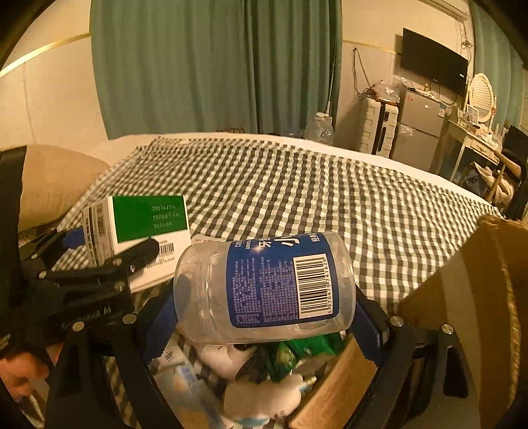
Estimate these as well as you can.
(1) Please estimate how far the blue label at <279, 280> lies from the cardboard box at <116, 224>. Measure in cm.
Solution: roughly 12.3 centimetres
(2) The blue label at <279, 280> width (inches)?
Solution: roughly 1.9 inches
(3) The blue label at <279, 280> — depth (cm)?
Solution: roughly 8.5 centimetres
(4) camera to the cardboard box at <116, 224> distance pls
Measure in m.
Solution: roughly 0.121 metres
